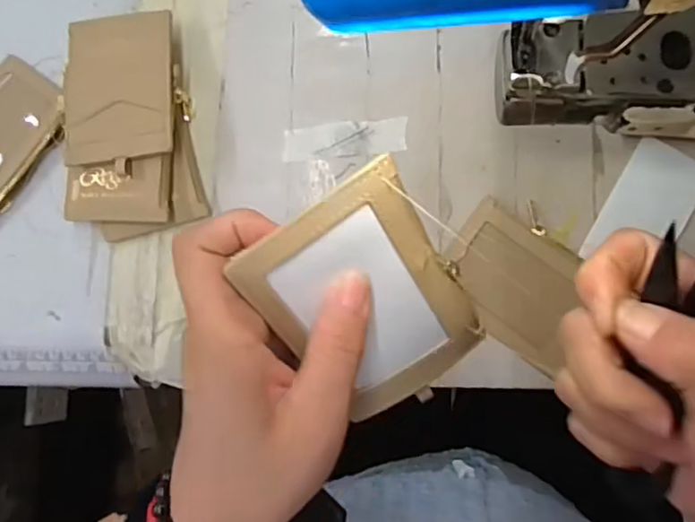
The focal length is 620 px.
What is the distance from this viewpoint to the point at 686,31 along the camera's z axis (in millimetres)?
280

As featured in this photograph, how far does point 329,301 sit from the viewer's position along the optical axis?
0.24m

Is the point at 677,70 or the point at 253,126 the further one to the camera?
the point at 253,126

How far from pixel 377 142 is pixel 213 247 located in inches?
9.12

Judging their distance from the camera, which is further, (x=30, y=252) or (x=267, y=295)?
(x=30, y=252)

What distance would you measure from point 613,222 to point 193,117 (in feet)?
0.99

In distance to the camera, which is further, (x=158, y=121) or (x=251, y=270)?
(x=158, y=121)

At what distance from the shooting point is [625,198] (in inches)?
16.41

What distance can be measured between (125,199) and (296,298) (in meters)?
0.23

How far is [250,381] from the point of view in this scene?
22.4 centimetres

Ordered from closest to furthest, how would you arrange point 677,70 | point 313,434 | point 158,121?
1. point 313,434
2. point 677,70
3. point 158,121

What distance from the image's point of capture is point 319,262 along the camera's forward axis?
0.780 feet

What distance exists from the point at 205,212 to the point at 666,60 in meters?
0.29

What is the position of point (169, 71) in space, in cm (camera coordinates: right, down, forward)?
(-12.2, -13.0, 42.2)

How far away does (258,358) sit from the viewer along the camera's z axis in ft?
0.74

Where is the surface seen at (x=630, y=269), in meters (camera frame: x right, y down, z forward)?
(0.100, 0.003, 0.219)

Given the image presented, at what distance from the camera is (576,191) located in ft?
1.39

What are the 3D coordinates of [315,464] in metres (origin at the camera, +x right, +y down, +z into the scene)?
(-0.012, 0.074, 0.226)

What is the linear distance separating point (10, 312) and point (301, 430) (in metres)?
0.31

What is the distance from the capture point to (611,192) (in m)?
0.42

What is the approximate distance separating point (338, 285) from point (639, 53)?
174mm

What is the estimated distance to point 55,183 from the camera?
1.444ft

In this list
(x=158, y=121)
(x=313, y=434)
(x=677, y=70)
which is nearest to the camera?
(x=313, y=434)
